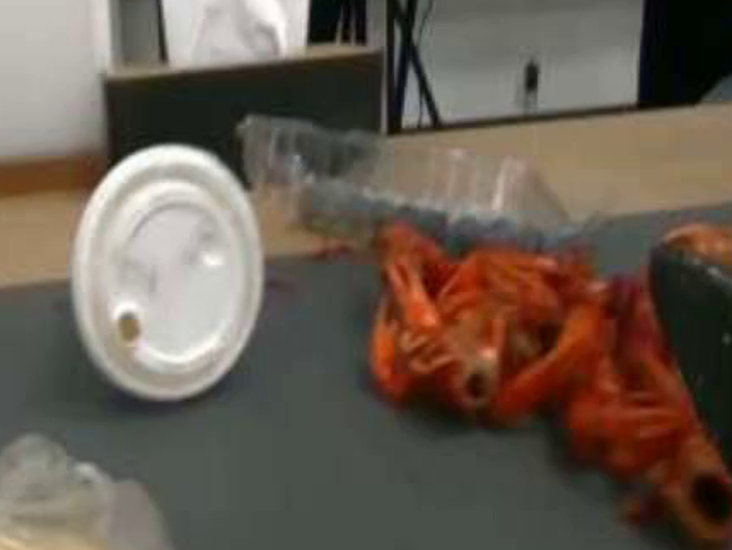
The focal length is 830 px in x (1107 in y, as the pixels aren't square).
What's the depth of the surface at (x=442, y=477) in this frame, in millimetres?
348
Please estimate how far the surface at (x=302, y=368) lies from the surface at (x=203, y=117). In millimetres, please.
276
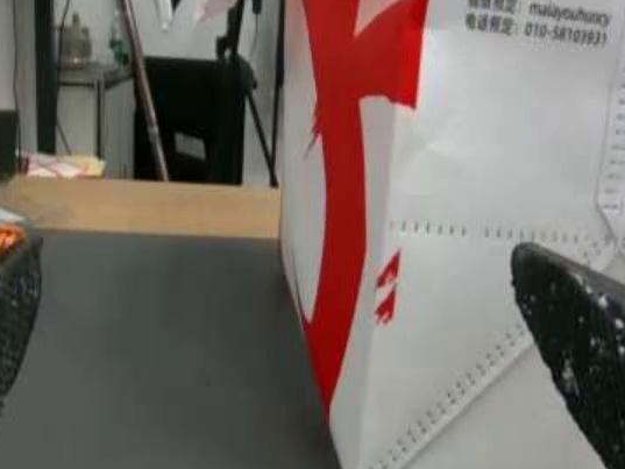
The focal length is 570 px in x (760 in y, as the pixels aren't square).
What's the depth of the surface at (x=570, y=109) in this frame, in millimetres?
219
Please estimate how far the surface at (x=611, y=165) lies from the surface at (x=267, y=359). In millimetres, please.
214
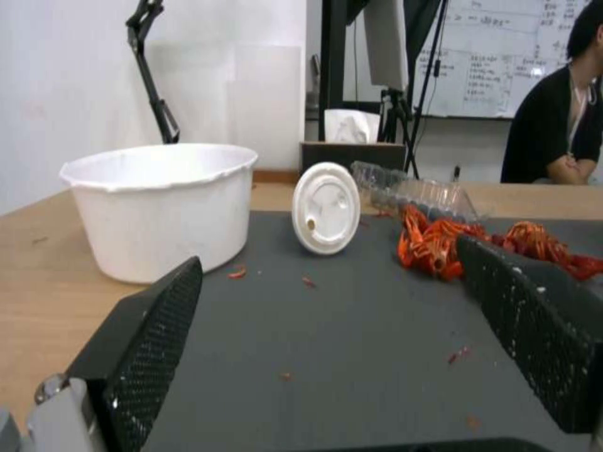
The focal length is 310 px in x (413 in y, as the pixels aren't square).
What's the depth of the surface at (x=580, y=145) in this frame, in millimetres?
1659
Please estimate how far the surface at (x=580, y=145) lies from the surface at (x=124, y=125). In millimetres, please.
2178
